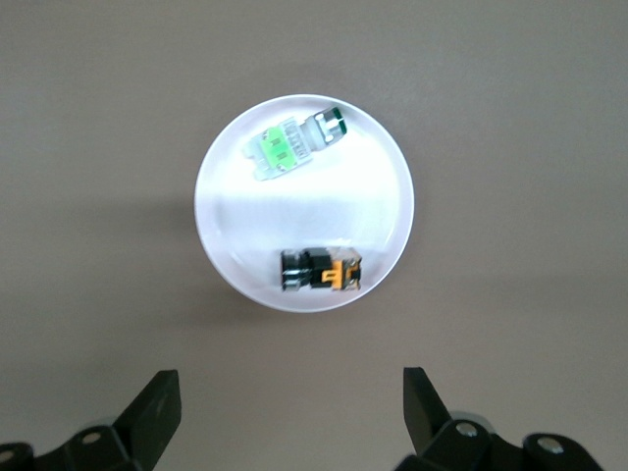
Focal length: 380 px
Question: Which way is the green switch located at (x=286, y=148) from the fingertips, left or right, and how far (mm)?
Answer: left: 11 mm

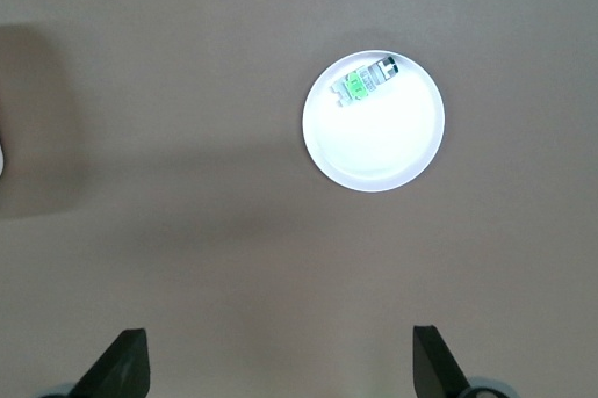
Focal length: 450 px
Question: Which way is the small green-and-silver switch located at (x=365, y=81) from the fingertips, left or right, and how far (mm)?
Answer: right: 83 mm

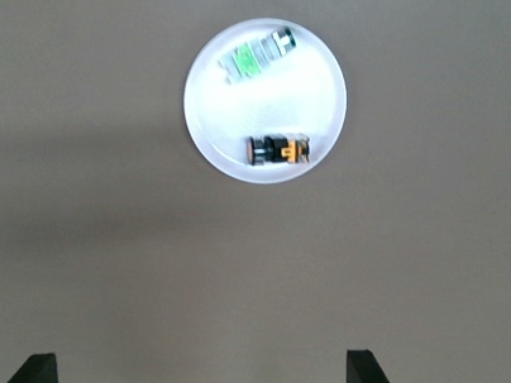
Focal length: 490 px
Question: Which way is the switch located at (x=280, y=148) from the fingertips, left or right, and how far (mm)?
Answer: right: 66 mm

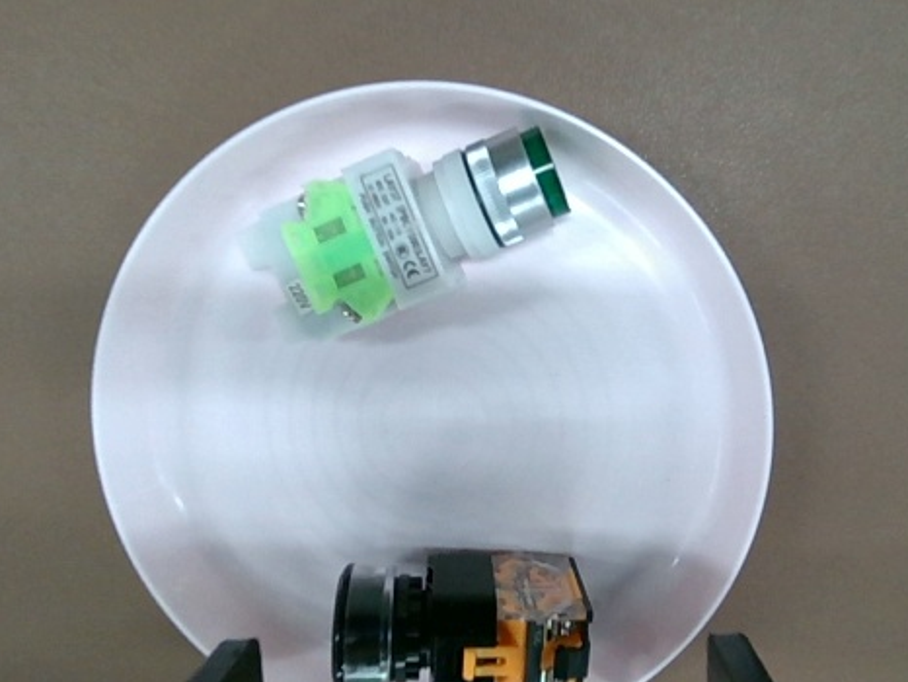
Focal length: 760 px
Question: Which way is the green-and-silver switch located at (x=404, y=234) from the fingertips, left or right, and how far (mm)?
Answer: left: 20 mm

